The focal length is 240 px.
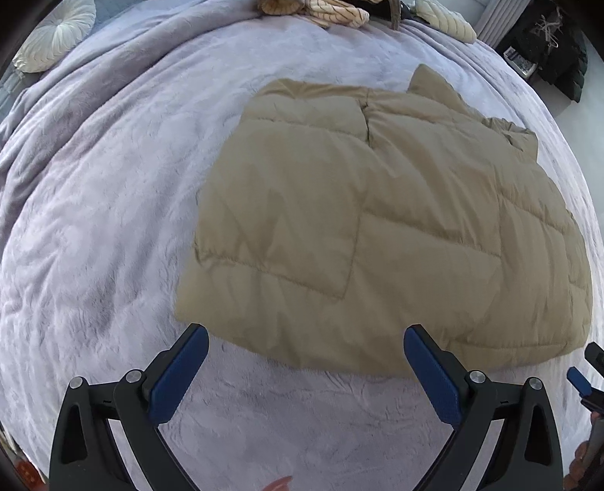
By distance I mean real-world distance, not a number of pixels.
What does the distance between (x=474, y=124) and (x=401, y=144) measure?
10.9cm

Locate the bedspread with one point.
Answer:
(91, 233)

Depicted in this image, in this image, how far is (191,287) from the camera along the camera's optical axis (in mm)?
137

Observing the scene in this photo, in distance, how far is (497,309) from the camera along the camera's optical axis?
4.78 inches

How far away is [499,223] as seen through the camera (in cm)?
13.4

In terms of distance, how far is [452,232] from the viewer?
0.451 feet

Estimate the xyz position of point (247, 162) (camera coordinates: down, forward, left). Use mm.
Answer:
(-58, 156, 38)

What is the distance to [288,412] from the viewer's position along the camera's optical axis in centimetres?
14.6

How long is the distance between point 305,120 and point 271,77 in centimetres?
17.3

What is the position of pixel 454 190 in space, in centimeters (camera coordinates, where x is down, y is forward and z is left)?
(-3.9, 13.8, -10.6)

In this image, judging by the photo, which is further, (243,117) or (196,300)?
(243,117)

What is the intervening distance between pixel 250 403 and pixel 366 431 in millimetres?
96

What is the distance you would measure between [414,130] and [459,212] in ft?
0.254

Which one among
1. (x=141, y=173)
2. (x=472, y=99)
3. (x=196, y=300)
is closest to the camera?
(x=196, y=300)

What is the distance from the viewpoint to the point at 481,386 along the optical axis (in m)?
0.051

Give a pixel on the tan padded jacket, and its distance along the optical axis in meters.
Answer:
(380, 225), 0.144 meters

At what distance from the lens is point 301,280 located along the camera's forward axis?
5.68 inches

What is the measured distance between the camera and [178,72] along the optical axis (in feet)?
0.913

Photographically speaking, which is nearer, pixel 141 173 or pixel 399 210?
pixel 399 210
